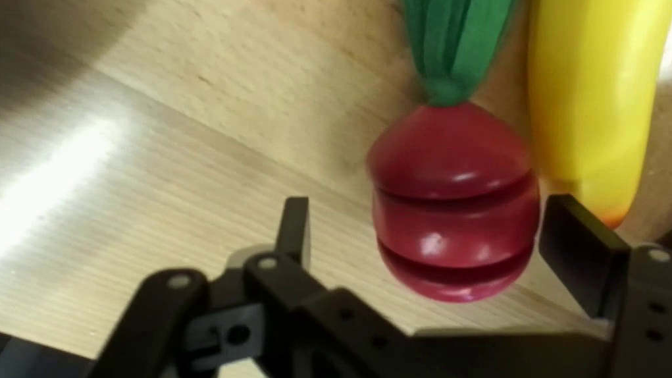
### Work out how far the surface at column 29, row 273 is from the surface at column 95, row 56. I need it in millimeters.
93 mm.

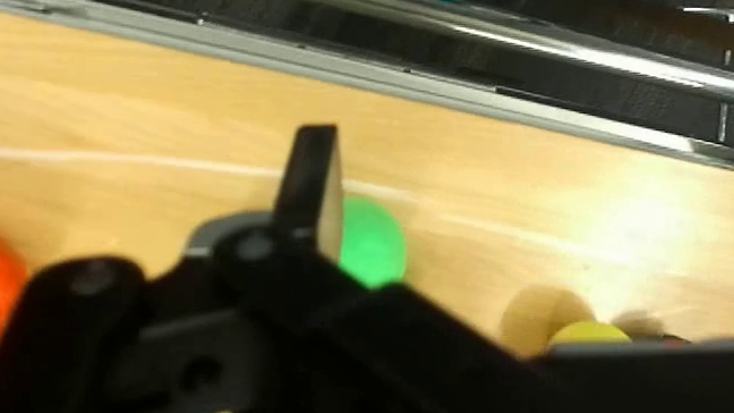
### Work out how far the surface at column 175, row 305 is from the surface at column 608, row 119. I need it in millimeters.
498 mm.

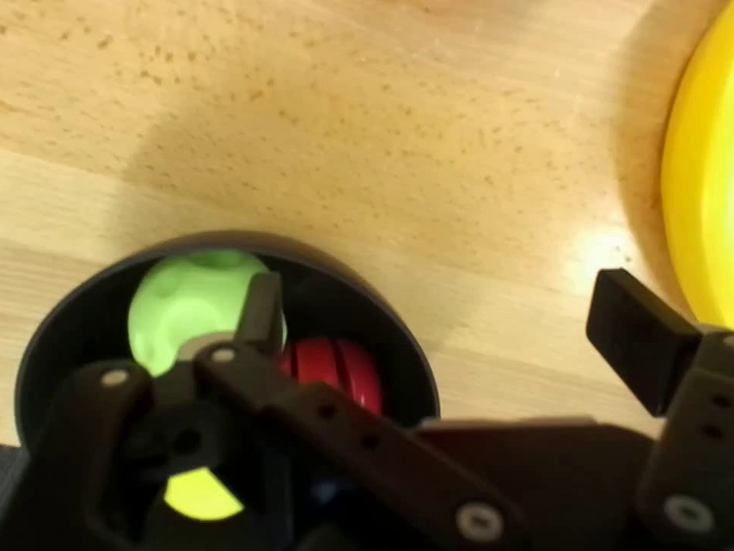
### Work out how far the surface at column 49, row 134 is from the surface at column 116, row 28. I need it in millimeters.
51 mm.

